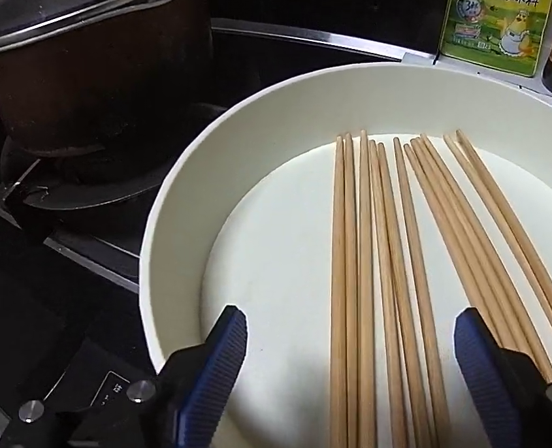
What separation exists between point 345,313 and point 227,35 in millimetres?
434

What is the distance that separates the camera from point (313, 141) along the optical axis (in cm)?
27.7

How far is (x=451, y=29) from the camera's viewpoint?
411mm

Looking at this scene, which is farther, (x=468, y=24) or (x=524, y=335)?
(x=468, y=24)

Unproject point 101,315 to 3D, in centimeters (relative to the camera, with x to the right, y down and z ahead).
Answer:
(-11.5, 5.8, 23.8)

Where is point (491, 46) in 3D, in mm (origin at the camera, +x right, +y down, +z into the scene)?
(251, -215, 394)

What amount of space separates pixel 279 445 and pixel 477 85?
0.260 m

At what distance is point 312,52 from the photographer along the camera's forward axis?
17.77 inches

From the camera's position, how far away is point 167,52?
22.8 cm

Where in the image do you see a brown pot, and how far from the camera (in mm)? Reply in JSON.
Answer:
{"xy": [91, 55], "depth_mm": 194}

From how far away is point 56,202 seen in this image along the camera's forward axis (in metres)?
0.240

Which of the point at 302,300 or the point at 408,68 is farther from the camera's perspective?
the point at 408,68

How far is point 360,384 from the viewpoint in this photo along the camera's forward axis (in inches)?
6.85

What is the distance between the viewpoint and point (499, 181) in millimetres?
255

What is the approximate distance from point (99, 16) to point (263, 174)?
14.6cm

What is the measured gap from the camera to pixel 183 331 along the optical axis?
6.89 inches

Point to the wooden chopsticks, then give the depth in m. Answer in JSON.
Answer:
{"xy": [392, 316], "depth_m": 0.195}

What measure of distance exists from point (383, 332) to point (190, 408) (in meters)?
0.137
